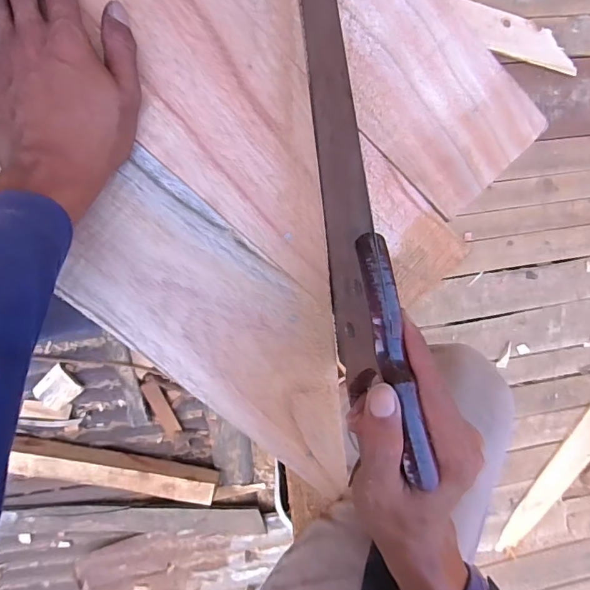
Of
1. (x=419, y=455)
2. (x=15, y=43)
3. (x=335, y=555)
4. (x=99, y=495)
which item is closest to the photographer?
(x=419, y=455)

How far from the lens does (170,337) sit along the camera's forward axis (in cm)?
35.5

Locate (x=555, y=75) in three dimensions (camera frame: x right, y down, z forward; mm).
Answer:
(681, -574, 1121)

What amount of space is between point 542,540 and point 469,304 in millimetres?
739

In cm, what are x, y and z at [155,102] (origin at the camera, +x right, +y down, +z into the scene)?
(-9.7, -13.6, 32.2)

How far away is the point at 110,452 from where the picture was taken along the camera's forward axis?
170.5 cm

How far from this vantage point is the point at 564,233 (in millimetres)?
1215

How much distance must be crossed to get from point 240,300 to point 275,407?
0.091 m

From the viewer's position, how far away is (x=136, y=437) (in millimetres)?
1668

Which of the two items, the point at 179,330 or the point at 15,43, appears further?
the point at 179,330

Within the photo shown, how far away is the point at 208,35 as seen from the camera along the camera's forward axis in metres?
0.316

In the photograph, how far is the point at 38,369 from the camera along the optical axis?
1630 millimetres

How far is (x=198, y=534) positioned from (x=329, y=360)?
156.1 cm

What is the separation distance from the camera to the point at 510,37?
110.7 cm

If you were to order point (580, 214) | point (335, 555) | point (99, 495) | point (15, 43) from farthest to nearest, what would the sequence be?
point (99, 495) → point (580, 214) → point (335, 555) → point (15, 43)

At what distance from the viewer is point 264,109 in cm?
33.1

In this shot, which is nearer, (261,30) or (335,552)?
(261,30)

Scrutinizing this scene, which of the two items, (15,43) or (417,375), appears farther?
(15,43)

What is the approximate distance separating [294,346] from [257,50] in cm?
22.2

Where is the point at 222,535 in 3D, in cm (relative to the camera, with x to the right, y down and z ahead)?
(-24.3, 81.9, 168.0)

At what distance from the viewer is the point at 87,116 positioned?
285 mm

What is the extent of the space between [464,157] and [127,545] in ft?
6.065

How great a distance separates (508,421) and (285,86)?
34.5 centimetres
